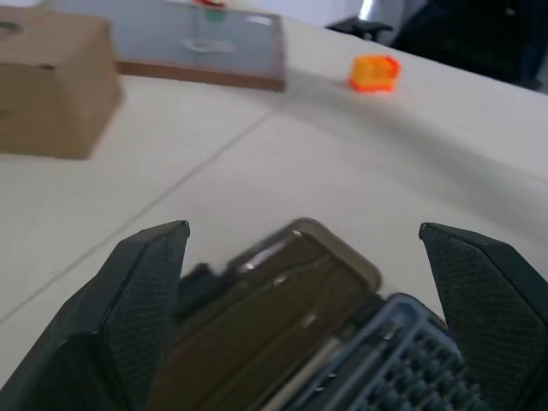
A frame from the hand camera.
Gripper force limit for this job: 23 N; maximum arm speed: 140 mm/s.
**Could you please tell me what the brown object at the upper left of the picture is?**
A cardboard box

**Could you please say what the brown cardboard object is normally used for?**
Storing or shipping items

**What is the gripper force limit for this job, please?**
23 N

**Depth to the point at (257, 318), please. [cm] Round it. Number only.**
21

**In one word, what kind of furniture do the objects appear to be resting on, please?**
Table

